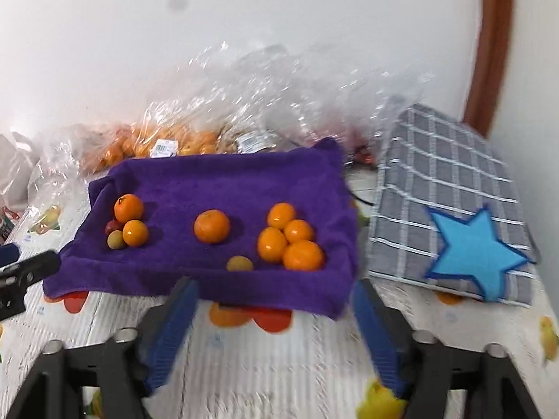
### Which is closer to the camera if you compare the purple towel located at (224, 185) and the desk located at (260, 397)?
the desk

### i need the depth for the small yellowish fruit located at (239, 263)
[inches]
10.8 in

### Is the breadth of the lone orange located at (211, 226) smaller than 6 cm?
yes

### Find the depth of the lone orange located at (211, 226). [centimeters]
30.2 cm

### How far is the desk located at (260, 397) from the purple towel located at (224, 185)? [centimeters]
29.0 cm

